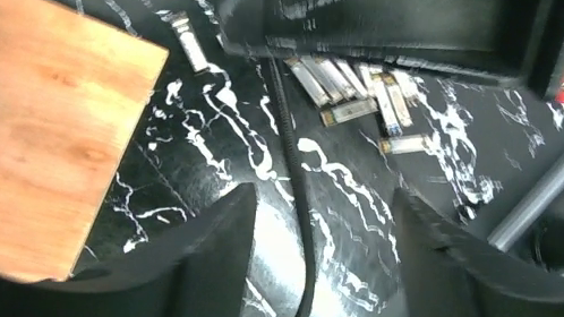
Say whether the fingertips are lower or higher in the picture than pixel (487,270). higher
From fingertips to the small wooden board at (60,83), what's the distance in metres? 0.315 metres
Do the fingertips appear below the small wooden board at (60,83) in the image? yes
